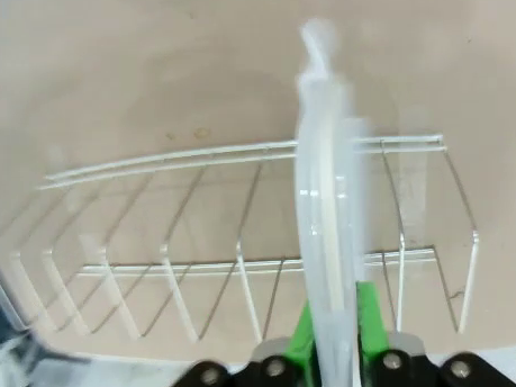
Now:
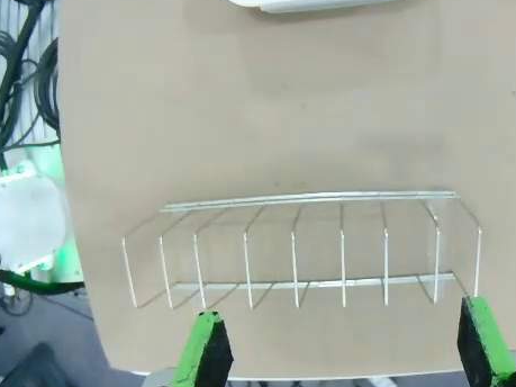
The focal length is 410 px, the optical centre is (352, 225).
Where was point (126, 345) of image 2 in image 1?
[53, 328]
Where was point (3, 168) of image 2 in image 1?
out of view
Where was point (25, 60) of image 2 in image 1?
out of view
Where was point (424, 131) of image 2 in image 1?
[389, 43]
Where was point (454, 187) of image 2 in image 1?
[438, 130]
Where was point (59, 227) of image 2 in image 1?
out of view
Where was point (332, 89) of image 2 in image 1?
out of view
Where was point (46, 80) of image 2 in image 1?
out of view
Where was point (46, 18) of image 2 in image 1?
out of view
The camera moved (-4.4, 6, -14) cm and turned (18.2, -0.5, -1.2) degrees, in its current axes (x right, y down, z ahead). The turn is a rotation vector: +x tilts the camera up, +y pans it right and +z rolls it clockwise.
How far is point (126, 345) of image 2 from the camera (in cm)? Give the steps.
In image 1: (53, 328)
Lens distortion: too large to triangulate
Estimated depth ≈ 44.4 cm
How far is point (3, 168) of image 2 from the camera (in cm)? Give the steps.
In image 1: out of view, so can't triangulate
Estimated depth ≈ 50.2 cm
